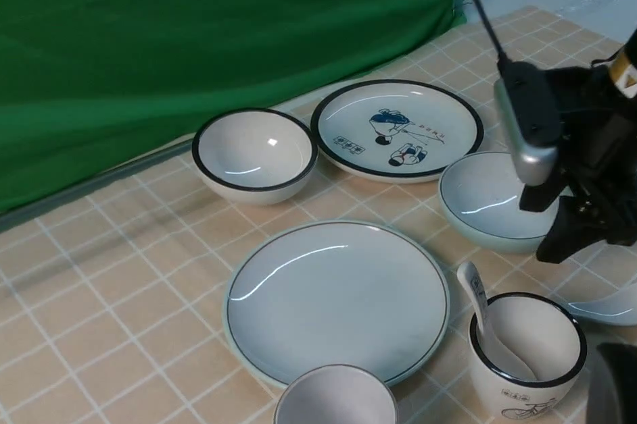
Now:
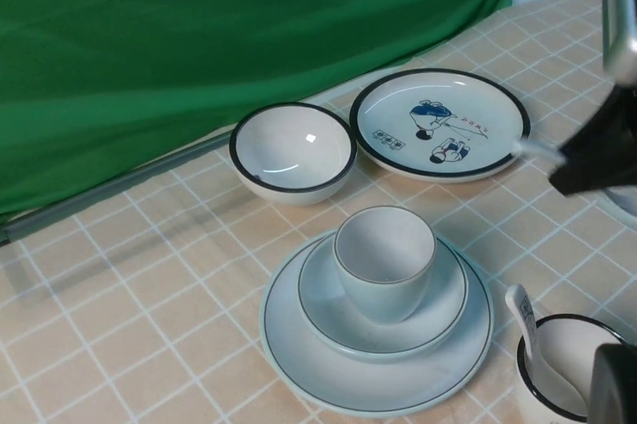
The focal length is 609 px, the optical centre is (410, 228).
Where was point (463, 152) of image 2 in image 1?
[421, 155]
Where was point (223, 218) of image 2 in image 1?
[186, 219]
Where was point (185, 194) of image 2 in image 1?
[148, 197]
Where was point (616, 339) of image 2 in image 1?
[566, 317]
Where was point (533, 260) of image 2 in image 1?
[487, 252]
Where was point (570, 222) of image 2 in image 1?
[521, 218]
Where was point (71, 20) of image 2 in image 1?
[36, 27]
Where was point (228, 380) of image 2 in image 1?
[192, 369]
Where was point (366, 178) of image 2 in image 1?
[327, 180]
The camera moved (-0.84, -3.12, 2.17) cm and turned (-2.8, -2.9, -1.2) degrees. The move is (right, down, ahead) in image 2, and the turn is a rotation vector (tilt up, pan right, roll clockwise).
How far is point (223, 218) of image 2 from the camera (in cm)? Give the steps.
Match in image 1: (186, 219)
Lens distortion: small
Without the rotation = (186, 219) rotated by (2.8, 2.9, 1.2) degrees = (221, 185)
Shift in y = 185 - 218 = -33 px
Pixels from centre = 185 - 228 = -43 px
Depth = (focal length * move down - pixels from centre * move ahead) / shift = (609 * (-3.12) - (-43) * 2.17) / (-33) = (-1900.08 - (-93.31)) / (-33) = -1806.77 / (-33) = 54.8 cm
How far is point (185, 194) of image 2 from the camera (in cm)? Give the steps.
Match in image 1: (148, 197)
Lens distortion: small
Without the rotation = (148, 197) rotated by (2.8, 2.9, 1.2) degrees = (184, 163)
Shift in y = 163 - 194 = -31 px
Pixels from centre = 163 - 228 = -65 px
Depth = (focal length * move down - pixels from centre * move ahead) / shift = (609 * (-3.12) - (-65) * 2.17) / (-31) = (-1900.08 - (-141.05)) / (-31) = -1759.03 / (-31) = 56.7 cm
